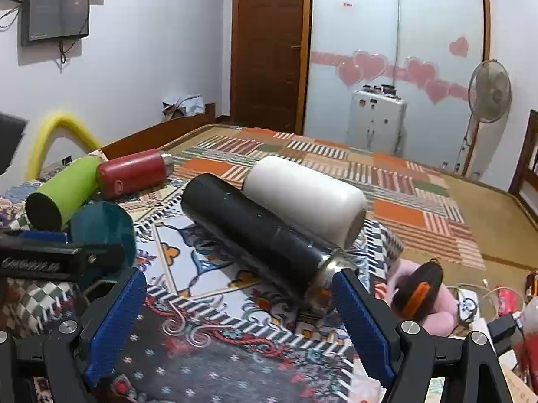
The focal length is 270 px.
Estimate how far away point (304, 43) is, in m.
1.800
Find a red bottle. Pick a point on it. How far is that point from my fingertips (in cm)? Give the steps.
Where the fingertips would meet: at (239, 277), depth ≈ 12.9 cm
Red bottle: at (137, 172), depth ≈ 39.9 cm
Ahead = object depth − fingertip depth = 39.9 − 12.9 = 27.0 cm
Right of the fingertips ≈ -15.8 cm
Down from the fingertips ≈ -8.6 cm
Straight-line distance = √(ahead² + right² + down²) = √(27.0² + (-15.8)² + (-8.6)²) = 32.4 cm
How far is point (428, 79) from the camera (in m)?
1.514
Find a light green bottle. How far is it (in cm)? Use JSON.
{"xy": [65, 193], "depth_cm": 31.1}
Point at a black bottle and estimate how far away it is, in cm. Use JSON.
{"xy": [258, 232], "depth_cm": 23.8}
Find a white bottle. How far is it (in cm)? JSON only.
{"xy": [306, 198], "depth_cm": 26.5}
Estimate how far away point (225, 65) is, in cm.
274.9
